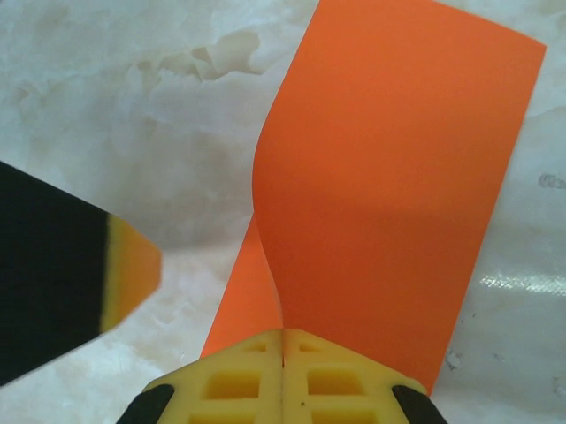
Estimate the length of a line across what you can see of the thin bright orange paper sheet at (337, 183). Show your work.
Actual size ≈ 10.6 cm
Opposite edges: (255, 156), (484, 232)
Size in the image = sqrt((484 - 255)^2 + (232 - 156)^2) = 241 px
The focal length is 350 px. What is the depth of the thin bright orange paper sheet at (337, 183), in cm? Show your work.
Depth = focal length * actual size / size in the image = 350 * 10.6 / 241 = 15.4 cm
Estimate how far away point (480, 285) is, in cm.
13.7
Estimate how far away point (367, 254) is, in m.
0.150
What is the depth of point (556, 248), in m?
0.132
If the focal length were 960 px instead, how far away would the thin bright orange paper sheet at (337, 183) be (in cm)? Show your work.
Depth = focal length * actual size / size in the image = 960 * 10.6 / 241 = 42.2 cm
